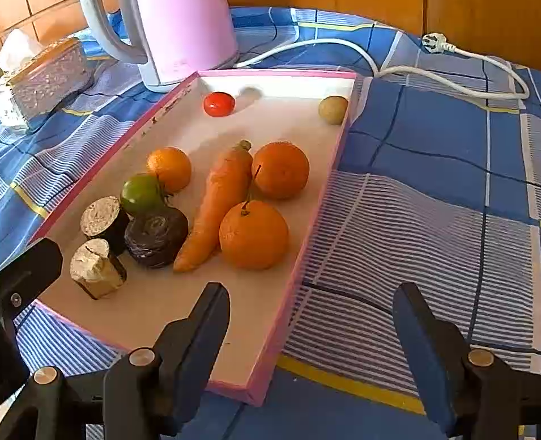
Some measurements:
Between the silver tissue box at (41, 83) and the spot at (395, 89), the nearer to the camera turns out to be the spot at (395, 89).
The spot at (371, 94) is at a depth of 325 mm.
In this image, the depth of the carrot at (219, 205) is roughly 220 mm.
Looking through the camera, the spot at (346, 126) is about 260 mm away.
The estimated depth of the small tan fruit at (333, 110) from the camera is 289 mm.
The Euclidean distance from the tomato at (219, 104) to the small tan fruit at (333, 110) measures 114 mm.
